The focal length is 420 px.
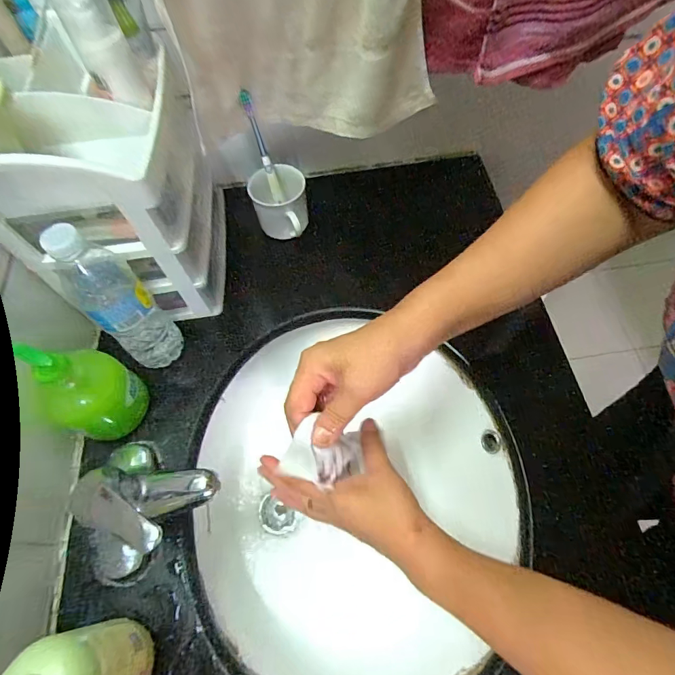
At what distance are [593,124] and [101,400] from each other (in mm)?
792

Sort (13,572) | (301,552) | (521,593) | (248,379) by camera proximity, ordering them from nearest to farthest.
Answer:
(521,593)
(13,572)
(301,552)
(248,379)

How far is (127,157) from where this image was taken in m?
0.47

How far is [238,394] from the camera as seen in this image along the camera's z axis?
0.66 m

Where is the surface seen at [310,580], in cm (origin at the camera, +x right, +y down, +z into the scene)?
(-3.5, 31.5, 54.8)

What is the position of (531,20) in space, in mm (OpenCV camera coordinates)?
(179, -293, 389)

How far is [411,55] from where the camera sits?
0.42m

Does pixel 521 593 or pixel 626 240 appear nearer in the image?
pixel 521 593

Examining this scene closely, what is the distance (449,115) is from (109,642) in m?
0.74

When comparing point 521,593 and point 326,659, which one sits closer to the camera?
point 521,593

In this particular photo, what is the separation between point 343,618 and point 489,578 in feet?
0.95

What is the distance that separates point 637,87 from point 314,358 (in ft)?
0.96

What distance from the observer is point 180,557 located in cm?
44.6

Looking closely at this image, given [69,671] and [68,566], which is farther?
[68,566]

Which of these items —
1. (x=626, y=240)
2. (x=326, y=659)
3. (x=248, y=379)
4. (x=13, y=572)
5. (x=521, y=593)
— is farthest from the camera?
(x=248, y=379)

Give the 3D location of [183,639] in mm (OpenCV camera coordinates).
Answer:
(-149, 290, 409)

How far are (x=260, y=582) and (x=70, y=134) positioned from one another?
55.9cm

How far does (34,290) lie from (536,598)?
0.62m

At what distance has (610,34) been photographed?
1.336ft

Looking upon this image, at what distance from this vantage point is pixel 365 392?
1.017 feet

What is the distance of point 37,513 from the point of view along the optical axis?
0.46 m

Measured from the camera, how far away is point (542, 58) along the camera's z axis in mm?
413

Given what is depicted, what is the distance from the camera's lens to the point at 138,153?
1.533 feet
